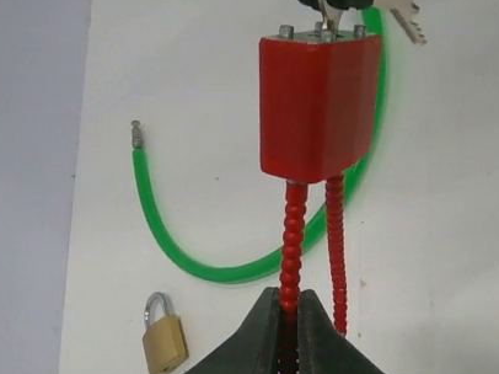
Q1. How far from the camera would you say the lock near (162, 341) is? I need it in mm. A rough figure will do. Return JSON.
A1. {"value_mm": 404}

Q2. What size is the lock near (162, 341) along its longest edge? I need it in mm. A rough figure will do. Return JSON.
A2. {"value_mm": 75}

